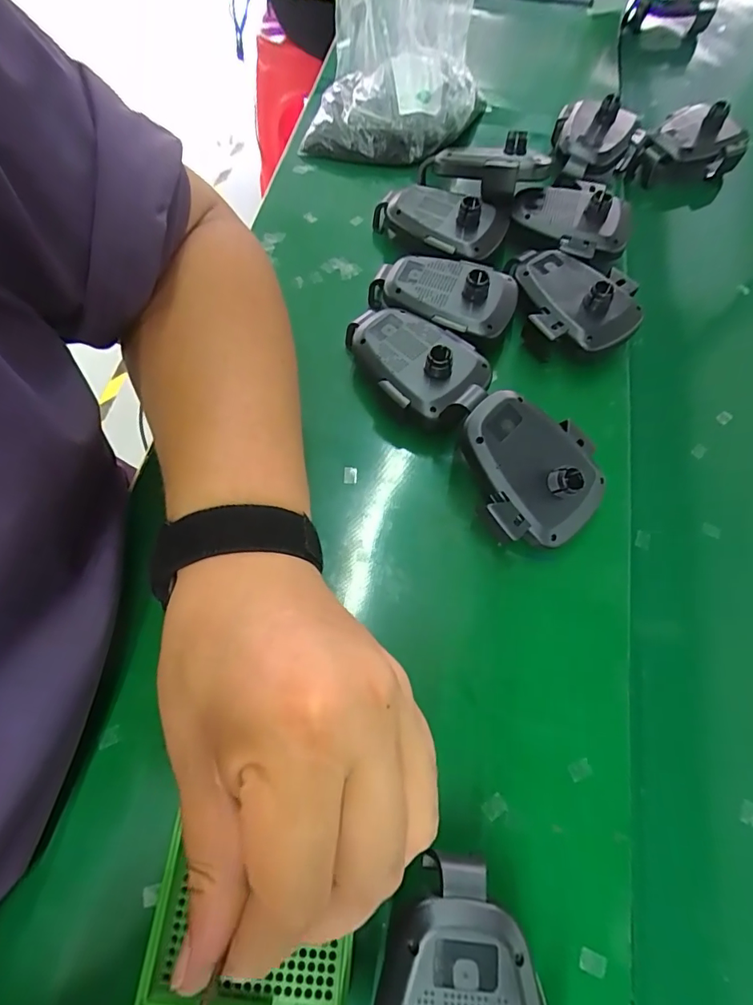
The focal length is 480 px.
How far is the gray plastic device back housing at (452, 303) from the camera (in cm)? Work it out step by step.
Opposite edges: (377, 273), (514, 312)
True size ≈ 11.3 cm
Size in pixels = √((514 - 377)² + (312 - 273)²) = 142 px
Depth = focal length · true size / size in pixels = 480 · 11.3 / 142 = 38.2 cm
